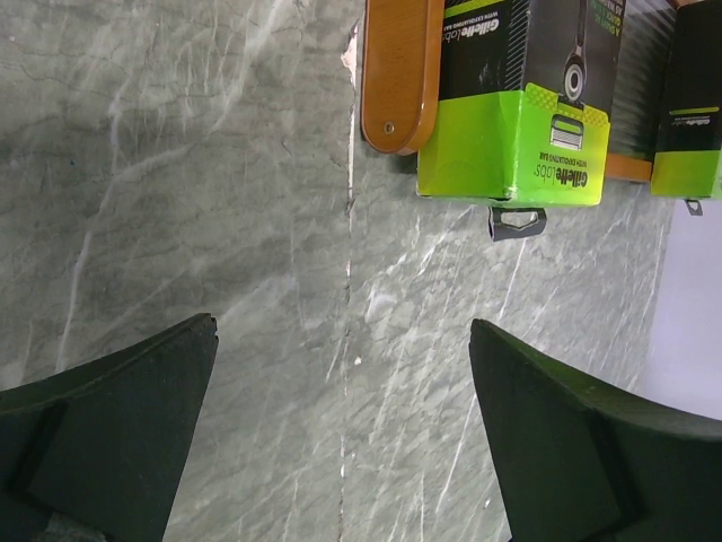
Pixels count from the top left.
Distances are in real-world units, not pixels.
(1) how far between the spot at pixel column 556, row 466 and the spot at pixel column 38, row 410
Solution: roughly 91 millimetres
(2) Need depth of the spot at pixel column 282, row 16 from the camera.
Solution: roughly 187 millimetres
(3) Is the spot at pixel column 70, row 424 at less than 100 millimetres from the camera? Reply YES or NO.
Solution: YES
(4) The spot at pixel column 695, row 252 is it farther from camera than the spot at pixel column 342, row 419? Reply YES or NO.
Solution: YES
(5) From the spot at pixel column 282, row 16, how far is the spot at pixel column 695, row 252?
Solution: roughly 695 millimetres
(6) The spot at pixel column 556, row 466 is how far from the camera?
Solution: roughly 83 millimetres
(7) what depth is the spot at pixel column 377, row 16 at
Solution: roughly 207 millimetres
